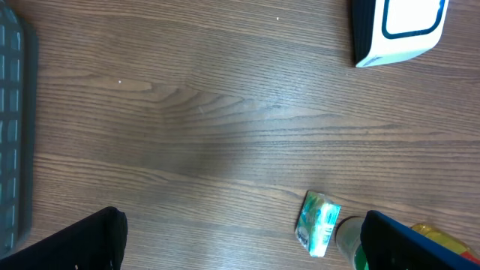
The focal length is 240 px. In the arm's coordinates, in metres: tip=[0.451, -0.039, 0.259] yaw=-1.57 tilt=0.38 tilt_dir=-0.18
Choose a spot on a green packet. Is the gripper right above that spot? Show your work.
Green packet: pixel (319, 214)
Spot straight below the gripper: (226, 144)
Error right in the image ≈ 0.123 m
Error up in the image ≈ -0.088 m
Image right, in the arm's axes = (cos(yaw), sin(yaw)) = (cos(-1.57), sin(-1.57)) = (0.001, -1.000)
Image up, in the arm's axes = (-sin(yaw), cos(yaw)) = (1.000, 0.001)
Move = error right * image right + error up * image up = 0.123 * (0.001, -1.000) + (-0.088) * (1.000, 0.001) = (-0.088, -0.123) m
Goal = tip + move = (0.451, -0.039) + (-0.088, -0.123) = (0.363, -0.162) m
Distance to move = sqrt((-0.088)^2 + (-0.123)^2) = 0.151 m
Lined up (within 0.02 m)? 0.151 >= 0.02, so no
